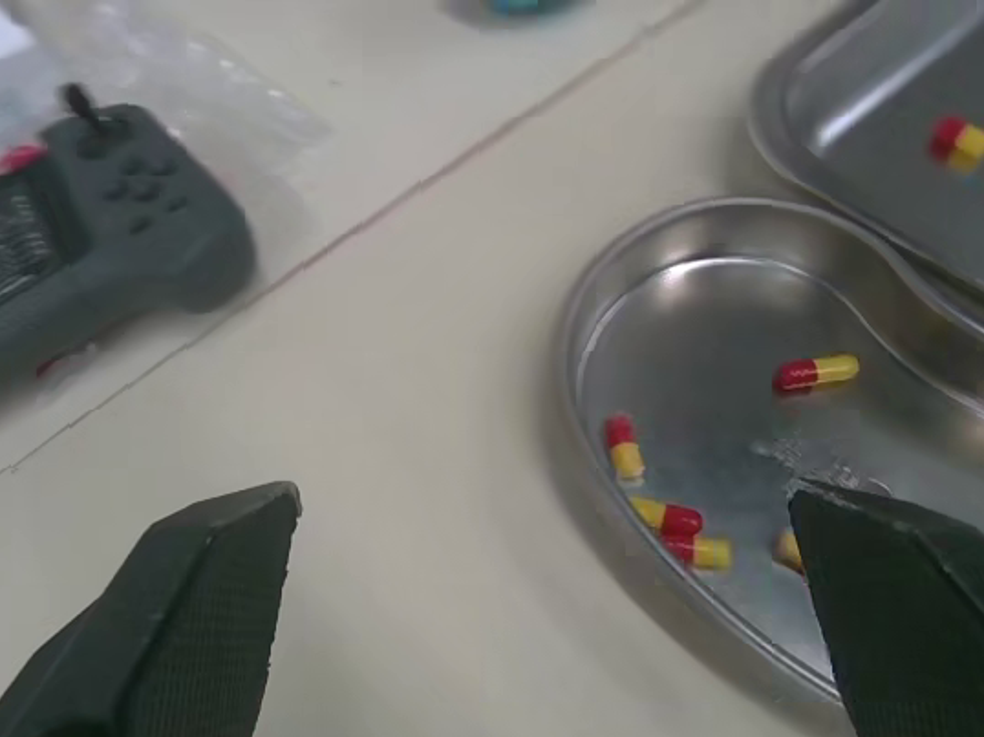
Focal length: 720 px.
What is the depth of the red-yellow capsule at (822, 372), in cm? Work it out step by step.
Actual span ≈ 2.4 cm
Edges: (775, 379), (859, 368)
Apparent span = √((859 − 775)² + (379 − 368)²) = 85 px
Depth = focal length × actual span ÷ apparent span = 720 × 2.4 ÷ 85 = 20.3 cm
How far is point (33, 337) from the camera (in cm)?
22.7
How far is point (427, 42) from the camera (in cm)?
31.5
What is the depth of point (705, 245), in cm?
22.8
